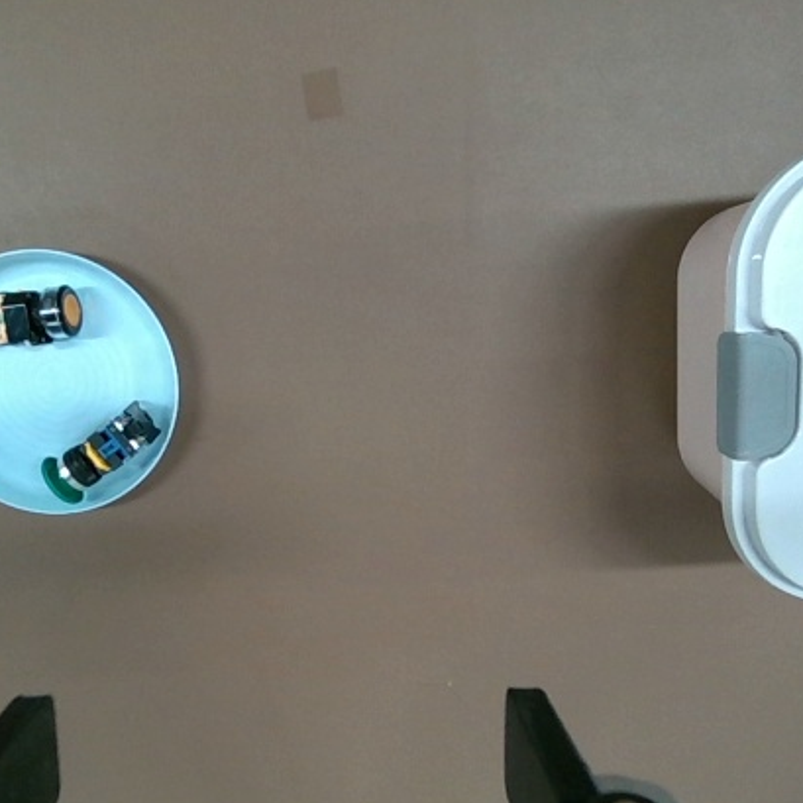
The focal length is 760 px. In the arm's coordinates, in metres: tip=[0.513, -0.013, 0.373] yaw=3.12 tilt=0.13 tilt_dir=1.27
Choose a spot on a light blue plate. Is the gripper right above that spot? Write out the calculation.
Light blue plate: pixel (2, 411)
Spot straight below the gripper: (338, 394)
Error right in the image ≈ -0.240 m
Error up in the image ≈ -0.007 m
Image right, in the arm's axes = (cos(yaw), sin(yaw)) = (cos(3.12), sin(3.12)) = (-1.000, 0.022)
Image up, in the arm's axes = (-sin(yaw), cos(yaw)) = (-0.022, -1.000)
Move = error right × image right + error up × image up = -0.240 × (-1.000, 0.022) + (-0.007) × (-0.022, -1.000) = (0.240, 0.002) m
Target = tip + move = (0.513, -0.013) + (0.240, 0.002) = (0.753, -0.011) m
Distance to move = √(0.240² + 0.002²) = 0.240 m
Lined up (within 0.02 m)? 0.240 ≥ 0.02, so no
